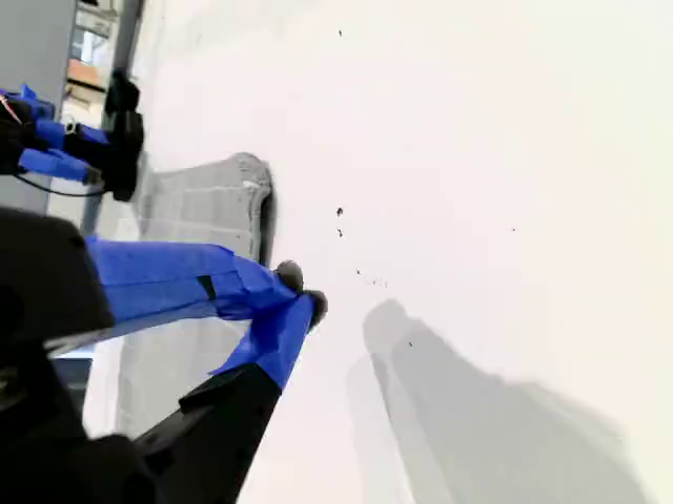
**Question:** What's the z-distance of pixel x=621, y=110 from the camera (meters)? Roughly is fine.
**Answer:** 0.10 m

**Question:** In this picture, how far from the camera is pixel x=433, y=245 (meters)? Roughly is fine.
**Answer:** 0.14 m

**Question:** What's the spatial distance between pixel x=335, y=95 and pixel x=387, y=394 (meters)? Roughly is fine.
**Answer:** 0.12 m

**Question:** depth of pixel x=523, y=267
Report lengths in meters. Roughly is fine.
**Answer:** 0.11 m

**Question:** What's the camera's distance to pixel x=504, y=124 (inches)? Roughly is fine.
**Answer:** 5 in

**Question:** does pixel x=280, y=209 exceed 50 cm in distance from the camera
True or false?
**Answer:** False

